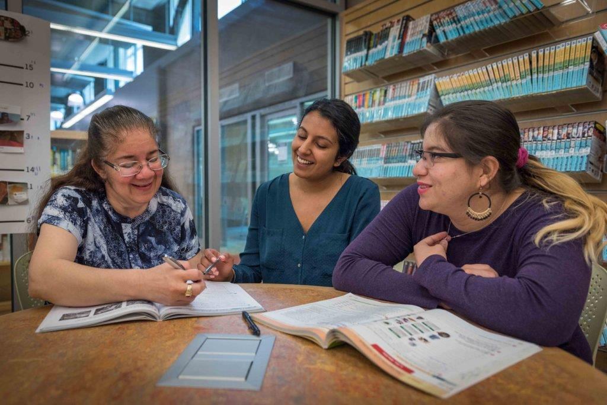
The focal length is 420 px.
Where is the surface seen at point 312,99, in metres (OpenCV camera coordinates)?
(0.10, -1.07, 4.33)

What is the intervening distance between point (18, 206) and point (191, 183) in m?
1.45

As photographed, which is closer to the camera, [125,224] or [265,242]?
[125,224]

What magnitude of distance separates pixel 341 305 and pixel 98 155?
0.92m

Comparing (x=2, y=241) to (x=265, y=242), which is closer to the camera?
(x=265, y=242)

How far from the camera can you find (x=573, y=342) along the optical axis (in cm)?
104

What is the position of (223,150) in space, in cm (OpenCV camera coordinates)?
(-74, -48, 385)

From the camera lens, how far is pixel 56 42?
2.78 meters

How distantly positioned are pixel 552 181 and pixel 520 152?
0.40 feet

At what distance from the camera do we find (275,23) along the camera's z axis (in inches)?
163

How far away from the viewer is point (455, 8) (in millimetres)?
2979

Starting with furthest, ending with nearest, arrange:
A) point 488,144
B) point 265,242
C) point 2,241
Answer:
point 2,241 > point 265,242 > point 488,144

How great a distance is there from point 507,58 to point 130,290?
112 inches

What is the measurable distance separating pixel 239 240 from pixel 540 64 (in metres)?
2.89

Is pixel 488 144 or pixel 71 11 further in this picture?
pixel 71 11

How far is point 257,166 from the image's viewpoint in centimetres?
424

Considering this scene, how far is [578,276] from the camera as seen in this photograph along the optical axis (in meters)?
0.94

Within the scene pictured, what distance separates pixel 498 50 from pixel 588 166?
1.12 metres

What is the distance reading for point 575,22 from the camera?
2.58 meters

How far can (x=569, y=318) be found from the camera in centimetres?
89

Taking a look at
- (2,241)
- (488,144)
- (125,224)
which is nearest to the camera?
(488,144)

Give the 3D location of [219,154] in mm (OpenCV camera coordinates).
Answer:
(-710, -409, 3531)

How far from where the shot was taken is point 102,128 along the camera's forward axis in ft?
4.45
